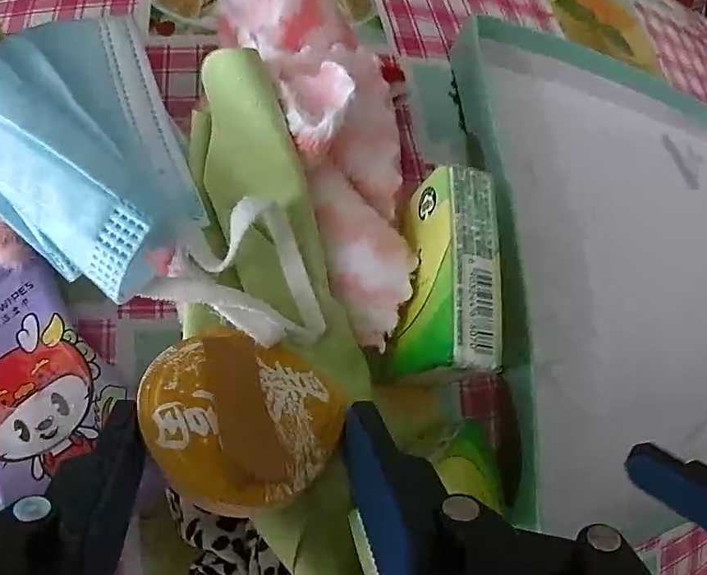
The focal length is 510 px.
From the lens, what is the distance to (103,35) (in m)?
0.133

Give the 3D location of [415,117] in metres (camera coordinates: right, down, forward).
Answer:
(0.030, -0.075, 0.216)

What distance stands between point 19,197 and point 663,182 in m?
0.319

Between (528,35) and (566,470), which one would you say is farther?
(528,35)

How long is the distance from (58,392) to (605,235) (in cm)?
24.0

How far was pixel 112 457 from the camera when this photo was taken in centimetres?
8.8

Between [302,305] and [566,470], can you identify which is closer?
[302,305]

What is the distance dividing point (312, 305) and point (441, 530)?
0.260 feet

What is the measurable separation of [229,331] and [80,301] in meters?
0.064

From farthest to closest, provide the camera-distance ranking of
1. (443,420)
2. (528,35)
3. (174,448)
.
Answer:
(528,35) > (443,420) > (174,448)

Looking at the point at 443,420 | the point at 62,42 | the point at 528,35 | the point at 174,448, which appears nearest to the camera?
the point at 174,448

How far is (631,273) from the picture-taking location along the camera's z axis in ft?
0.750

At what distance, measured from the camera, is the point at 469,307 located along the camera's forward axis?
14.1cm

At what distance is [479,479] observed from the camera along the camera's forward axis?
142 millimetres

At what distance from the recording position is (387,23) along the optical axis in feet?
0.752

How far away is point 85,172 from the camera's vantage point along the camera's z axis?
4.32 inches

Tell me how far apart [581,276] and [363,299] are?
121 millimetres

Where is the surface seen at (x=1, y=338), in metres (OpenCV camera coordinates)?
(-0.105, 0.016, 0.124)

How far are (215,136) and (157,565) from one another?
139 mm

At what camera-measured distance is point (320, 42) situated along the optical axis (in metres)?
0.140

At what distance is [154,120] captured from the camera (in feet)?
0.457

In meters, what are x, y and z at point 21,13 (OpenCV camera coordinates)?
(-0.151, -0.135, 0.176)
